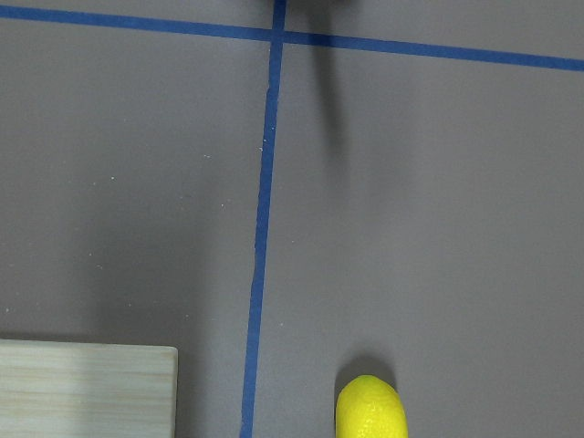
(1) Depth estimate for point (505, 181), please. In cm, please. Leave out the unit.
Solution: 36.1
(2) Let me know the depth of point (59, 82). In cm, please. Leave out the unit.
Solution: 34.5
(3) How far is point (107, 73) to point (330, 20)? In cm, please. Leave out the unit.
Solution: 19.1
